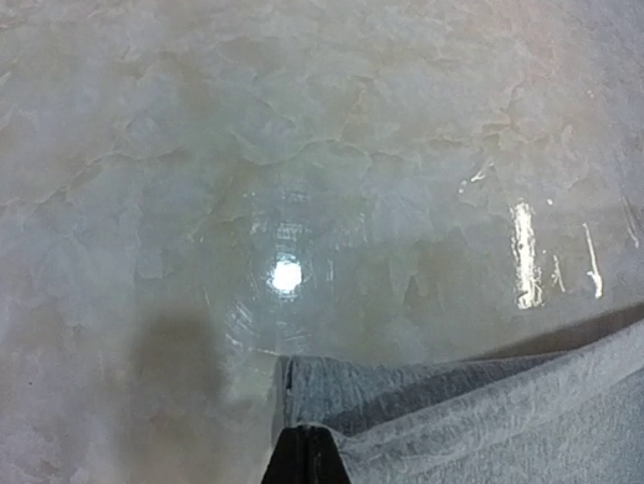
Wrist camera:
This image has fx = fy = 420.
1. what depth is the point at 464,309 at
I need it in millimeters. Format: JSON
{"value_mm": 204}
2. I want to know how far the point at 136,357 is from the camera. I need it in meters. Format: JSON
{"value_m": 0.170}
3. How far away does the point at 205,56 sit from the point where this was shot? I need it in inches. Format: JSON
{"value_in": 7.9}
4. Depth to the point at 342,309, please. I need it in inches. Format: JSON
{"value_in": 7.6}
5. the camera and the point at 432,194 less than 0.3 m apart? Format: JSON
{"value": true}
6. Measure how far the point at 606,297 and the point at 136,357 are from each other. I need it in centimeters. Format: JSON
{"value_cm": 26.7}
